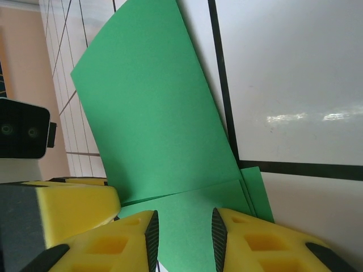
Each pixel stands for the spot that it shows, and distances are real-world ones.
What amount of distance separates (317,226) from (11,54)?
74.9cm

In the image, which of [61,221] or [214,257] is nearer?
[214,257]

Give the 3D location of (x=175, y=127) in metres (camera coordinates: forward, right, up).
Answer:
(0.099, -0.003, 0.005)

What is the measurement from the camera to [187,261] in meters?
0.11

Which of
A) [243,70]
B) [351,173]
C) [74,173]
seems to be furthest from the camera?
[74,173]

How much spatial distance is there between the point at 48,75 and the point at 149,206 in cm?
64.4

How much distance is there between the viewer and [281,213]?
7.7 cm

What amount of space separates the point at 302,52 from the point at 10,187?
0.15m

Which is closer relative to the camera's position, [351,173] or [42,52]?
[351,173]

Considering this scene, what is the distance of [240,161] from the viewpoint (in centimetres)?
8.9

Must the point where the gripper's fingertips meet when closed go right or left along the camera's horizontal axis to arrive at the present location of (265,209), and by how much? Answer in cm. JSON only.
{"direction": "right", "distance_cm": 2.9}

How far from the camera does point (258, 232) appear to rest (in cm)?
7.0

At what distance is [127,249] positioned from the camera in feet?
0.20

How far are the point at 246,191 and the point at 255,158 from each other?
1.4 cm

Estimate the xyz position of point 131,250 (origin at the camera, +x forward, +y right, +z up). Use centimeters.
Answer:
(6.2, -1.4, -3.1)

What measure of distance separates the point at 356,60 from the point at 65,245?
91mm

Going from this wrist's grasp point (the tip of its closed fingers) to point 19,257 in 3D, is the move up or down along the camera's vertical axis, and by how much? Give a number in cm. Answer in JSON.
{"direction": "down", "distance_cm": 2.8}

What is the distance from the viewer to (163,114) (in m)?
0.10

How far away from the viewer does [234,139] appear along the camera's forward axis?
0.293ft

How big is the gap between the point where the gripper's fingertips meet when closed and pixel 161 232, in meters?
0.03

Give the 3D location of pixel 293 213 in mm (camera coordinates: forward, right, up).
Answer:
(73, 37, -25)

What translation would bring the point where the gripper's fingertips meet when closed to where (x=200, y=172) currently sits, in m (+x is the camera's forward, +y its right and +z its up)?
(0.002, 0.006, 0.020)

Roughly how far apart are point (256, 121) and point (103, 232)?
6.4cm

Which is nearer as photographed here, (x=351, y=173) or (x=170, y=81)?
(x=351, y=173)

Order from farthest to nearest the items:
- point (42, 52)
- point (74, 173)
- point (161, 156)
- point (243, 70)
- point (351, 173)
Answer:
point (42, 52) > point (74, 173) > point (161, 156) > point (243, 70) > point (351, 173)

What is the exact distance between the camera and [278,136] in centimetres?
7.3

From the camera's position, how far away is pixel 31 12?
604mm
